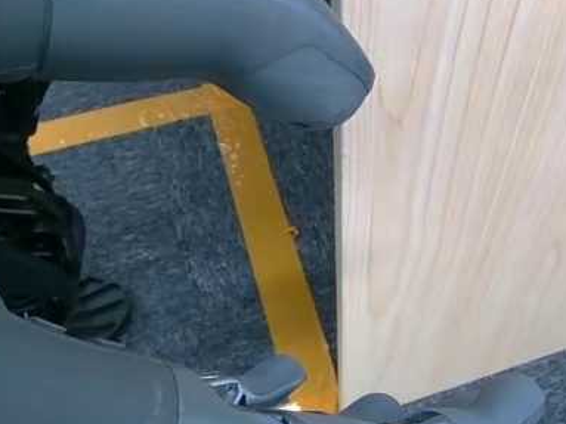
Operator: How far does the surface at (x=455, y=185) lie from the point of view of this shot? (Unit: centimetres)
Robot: roughly 39.0 cm
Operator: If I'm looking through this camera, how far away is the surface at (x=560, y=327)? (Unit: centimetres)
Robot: roughly 66.7 cm
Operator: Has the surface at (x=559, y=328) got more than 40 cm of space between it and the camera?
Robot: yes
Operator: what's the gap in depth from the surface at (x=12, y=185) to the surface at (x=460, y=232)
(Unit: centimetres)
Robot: roughly 6.7 cm
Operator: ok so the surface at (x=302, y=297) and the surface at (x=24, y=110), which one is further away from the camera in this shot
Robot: the surface at (x=302, y=297)
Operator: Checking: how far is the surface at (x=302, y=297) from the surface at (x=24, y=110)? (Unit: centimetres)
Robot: roughly 41.6 cm
